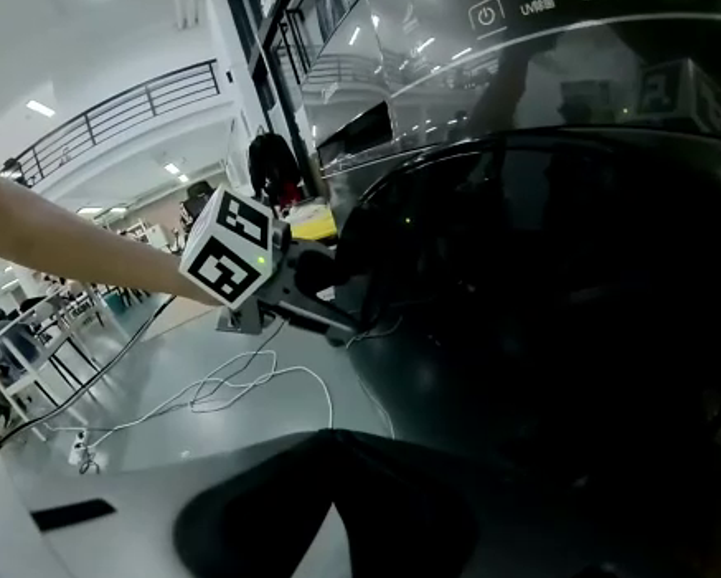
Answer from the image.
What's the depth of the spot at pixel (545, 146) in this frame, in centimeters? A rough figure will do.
Approximately 9cm.
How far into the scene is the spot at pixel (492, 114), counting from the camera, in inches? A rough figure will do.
It's 4in away.
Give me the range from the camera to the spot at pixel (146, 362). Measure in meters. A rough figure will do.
1.38m from the camera.
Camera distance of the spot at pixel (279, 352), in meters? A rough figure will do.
1.18m from the camera.
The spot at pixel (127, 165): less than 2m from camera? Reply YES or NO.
NO
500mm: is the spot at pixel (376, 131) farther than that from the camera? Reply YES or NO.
NO
